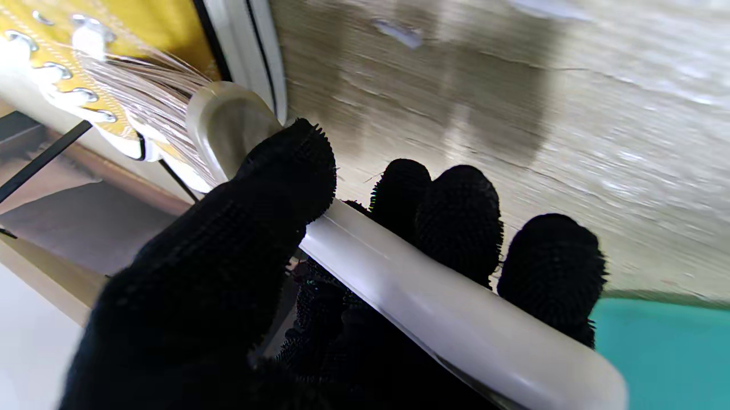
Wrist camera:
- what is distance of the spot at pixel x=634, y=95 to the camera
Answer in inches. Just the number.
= 3.3
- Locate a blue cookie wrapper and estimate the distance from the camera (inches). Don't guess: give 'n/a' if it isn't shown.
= n/a
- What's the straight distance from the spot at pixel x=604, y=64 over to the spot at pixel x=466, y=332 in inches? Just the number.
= 3.1
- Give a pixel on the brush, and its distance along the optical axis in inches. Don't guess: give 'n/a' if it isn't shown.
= x=433, y=296, 3.3 in
